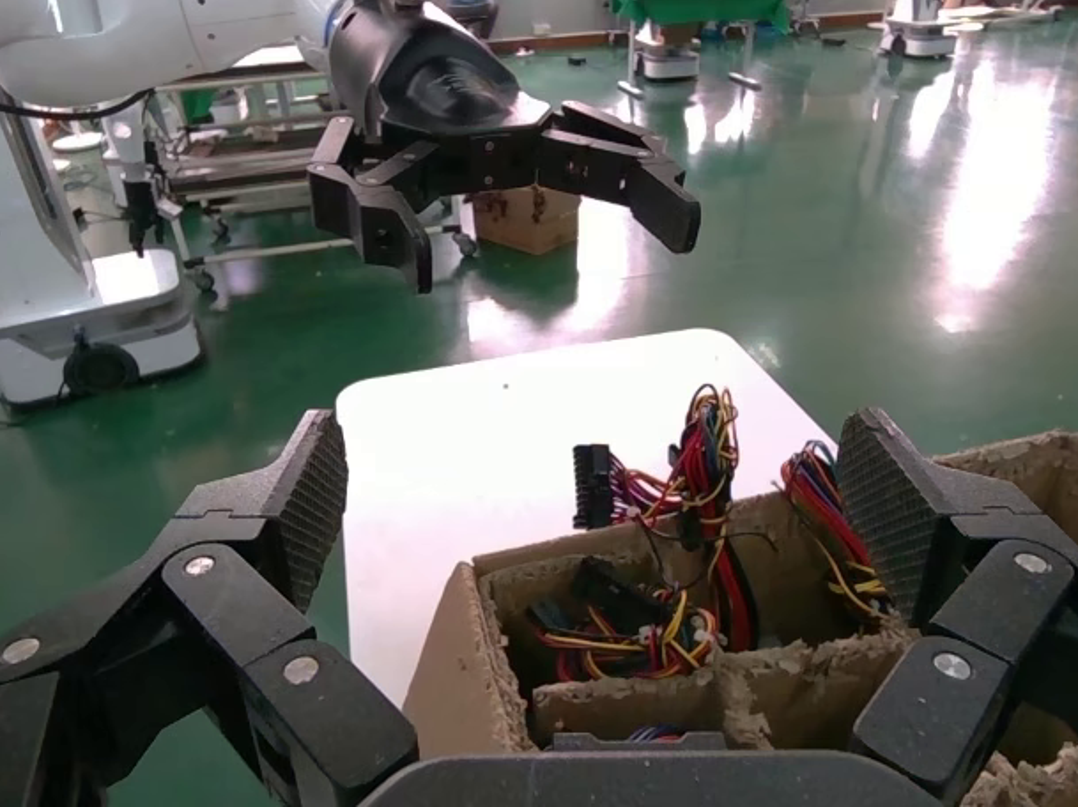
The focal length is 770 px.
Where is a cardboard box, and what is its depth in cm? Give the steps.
Pixel: (528, 215)
Opposite edges: (475, 220), (577, 220)
Apparent size = 577 - 475 = 102 px
Real size ≈ 44.8 cm
Distance from the camera = focal length · real size / apparent size = 770 · 44.8 / 102 = 338.2 cm
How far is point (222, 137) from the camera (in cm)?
340.6
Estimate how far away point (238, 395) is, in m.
2.429
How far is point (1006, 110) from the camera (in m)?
4.652
